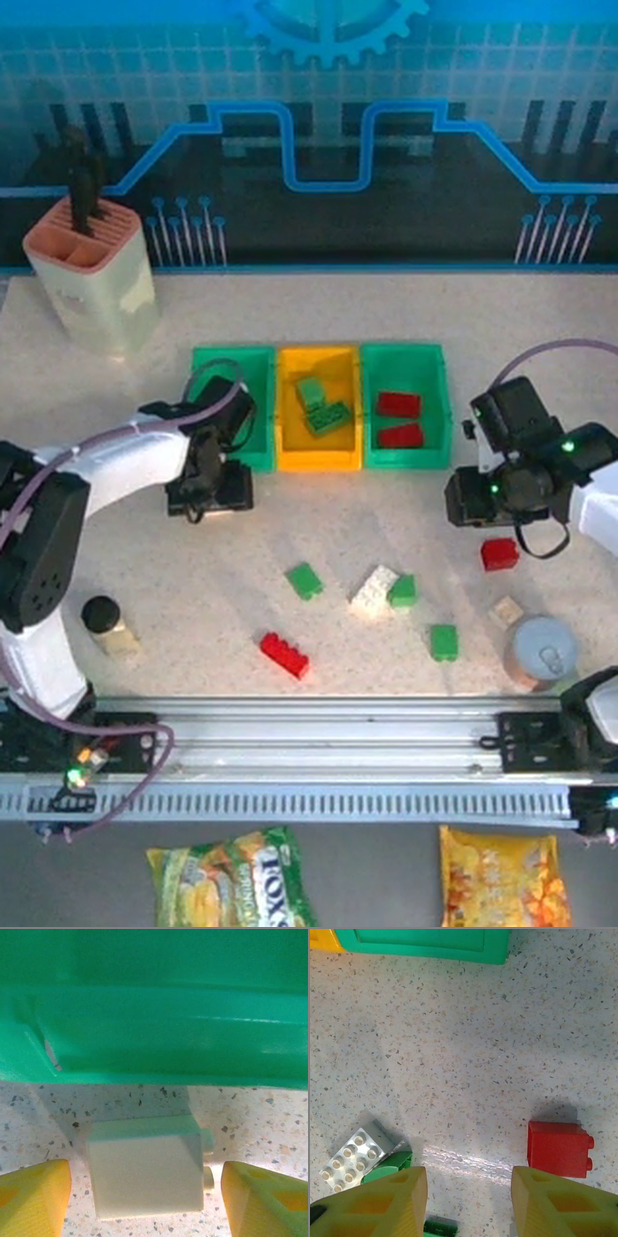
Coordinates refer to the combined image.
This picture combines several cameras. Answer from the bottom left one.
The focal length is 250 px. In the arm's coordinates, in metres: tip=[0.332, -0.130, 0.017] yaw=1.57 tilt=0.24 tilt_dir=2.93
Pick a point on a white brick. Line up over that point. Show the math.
White brick: at (145, 1170)
Going straight down, the gripper lands at: (145, 1174)
Offset right in the image ≈ 0.000 m
Offset up in the image ≈ 0.009 m
Image right, in the arm's axes = (cos(yaw), sin(yaw)) = (cos(1.57), sin(1.57)) = (0.001, 1.000)
Image up, in the arm's axes = (-sin(yaw), cos(yaw)) = (-1.000, 0.001)
Move = offset right * image right + offset up * image up = 0.000 * (0.001, 1.000) + 0.009 * (-1.000, 0.001) = (-0.009, 0.000) m
Goal = tip + move = (0.332, -0.130) + (-0.009, 0.000) = (0.323, -0.130) m
Length of the move = sqrt((-0.009)^2 + 0.000^2) = 0.009 m
Lined up already (within 0.02 m)? 0.009 < 0.02, so yes
